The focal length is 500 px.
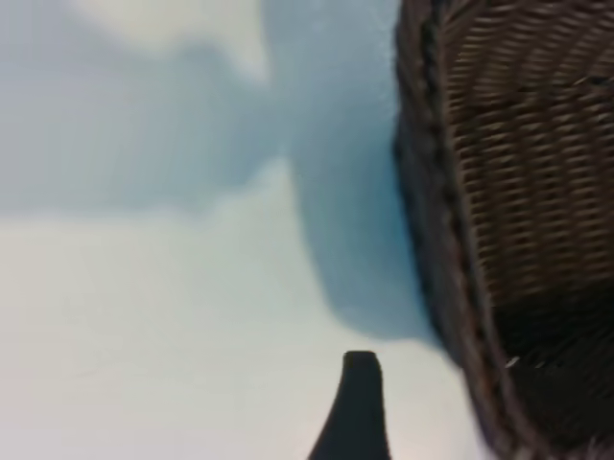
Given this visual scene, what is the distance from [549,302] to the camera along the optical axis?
10.75 inches

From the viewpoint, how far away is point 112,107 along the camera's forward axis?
209mm

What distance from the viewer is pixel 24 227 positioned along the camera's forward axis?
201mm

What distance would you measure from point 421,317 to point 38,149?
19.0cm

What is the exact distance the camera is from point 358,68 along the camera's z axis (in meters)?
0.24

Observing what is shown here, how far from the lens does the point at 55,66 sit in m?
0.20

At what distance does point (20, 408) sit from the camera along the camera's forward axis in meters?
0.20

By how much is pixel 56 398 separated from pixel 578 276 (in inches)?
10.51

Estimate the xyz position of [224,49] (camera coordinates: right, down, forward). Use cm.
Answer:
(-3.9, -7.5, 22.2)

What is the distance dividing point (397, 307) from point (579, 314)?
0.11 metres

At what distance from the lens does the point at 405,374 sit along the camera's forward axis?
0.25 m

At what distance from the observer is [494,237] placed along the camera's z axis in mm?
266

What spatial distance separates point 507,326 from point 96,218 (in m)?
0.21

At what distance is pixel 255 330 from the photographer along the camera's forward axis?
228mm

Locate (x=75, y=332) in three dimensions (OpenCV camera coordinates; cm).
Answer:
(-9.9, 4.8, 20.7)

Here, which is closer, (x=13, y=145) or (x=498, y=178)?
(x=13, y=145)

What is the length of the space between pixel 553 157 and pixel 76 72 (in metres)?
0.24

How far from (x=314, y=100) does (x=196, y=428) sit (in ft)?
0.52

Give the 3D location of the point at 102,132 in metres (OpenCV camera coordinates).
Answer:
(-0.088, -0.035, 0.208)
